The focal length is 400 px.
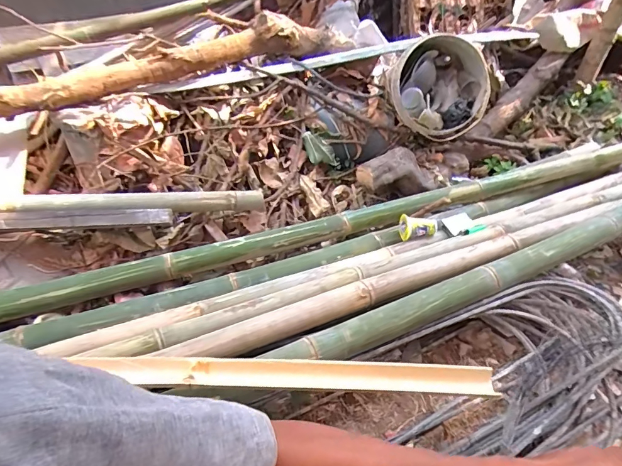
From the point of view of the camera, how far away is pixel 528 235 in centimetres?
108.4

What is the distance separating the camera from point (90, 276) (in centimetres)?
93.8

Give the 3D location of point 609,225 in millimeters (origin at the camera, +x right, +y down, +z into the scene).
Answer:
(760, -20, 1013)

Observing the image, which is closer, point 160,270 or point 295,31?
point 160,270

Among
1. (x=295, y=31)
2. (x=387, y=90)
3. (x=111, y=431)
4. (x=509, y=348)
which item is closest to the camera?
(x=111, y=431)

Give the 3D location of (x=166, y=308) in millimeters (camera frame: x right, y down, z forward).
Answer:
(-325, 170, 894)

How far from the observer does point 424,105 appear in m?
1.28

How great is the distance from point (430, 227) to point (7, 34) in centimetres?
154.7

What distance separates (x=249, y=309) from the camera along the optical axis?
0.86 m

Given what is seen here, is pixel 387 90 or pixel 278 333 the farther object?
pixel 387 90

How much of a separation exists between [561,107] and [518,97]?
0.28 metres

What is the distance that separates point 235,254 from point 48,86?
671 millimetres

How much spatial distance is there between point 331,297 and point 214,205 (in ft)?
1.48

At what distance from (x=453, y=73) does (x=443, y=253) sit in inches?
30.26

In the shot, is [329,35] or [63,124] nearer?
[63,124]

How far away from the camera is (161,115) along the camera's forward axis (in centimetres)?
119.6

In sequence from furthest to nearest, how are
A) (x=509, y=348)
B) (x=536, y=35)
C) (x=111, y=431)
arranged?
(x=536, y=35)
(x=509, y=348)
(x=111, y=431)

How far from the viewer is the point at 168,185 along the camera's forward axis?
121.3 cm

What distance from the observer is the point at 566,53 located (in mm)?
1647

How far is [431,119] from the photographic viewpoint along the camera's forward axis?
134.0cm

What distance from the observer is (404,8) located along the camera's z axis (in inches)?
70.36

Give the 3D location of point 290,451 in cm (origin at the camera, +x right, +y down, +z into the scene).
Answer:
(-1.7, 18.0, 32.7)

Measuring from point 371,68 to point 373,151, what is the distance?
309mm
